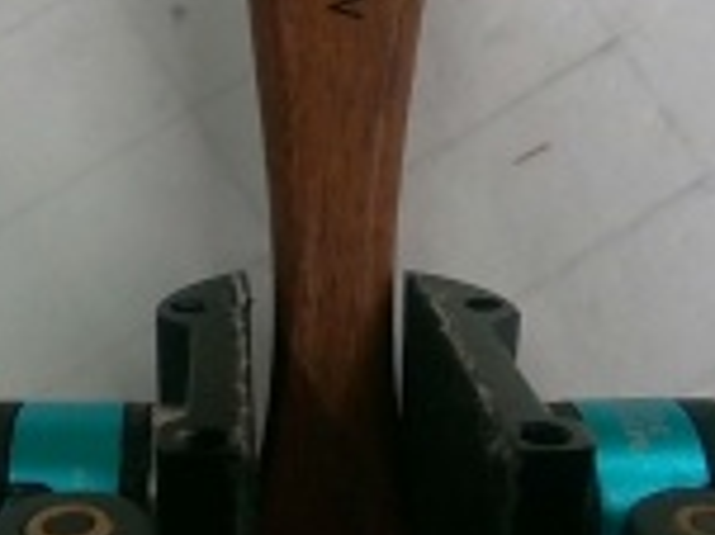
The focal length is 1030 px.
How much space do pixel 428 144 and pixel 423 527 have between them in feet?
0.157

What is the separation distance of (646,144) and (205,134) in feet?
0.166

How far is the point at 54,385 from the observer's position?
111mm

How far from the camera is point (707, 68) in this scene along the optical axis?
12.7 cm

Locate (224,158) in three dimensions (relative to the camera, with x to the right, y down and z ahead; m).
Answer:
(-0.016, -0.012, 0.118)

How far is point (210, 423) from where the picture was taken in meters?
0.074

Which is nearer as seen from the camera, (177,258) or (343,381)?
(343,381)

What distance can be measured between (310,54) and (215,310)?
24mm

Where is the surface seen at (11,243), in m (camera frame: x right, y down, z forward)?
(-0.039, -0.003, 0.113)

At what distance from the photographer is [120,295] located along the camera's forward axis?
11.4 centimetres

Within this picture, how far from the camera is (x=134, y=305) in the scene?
0.114 meters

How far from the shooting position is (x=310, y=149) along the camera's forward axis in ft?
0.299

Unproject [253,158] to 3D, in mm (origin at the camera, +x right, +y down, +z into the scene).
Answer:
(-12, -12, 119)

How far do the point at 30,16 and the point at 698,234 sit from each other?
81 mm

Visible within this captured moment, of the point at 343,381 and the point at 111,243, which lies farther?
the point at 111,243

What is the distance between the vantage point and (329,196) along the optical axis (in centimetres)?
9.2

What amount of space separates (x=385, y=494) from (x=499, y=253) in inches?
1.43

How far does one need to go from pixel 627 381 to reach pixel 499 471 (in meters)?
0.049

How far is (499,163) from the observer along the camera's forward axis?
122mm

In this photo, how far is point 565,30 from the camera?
0.411 feet
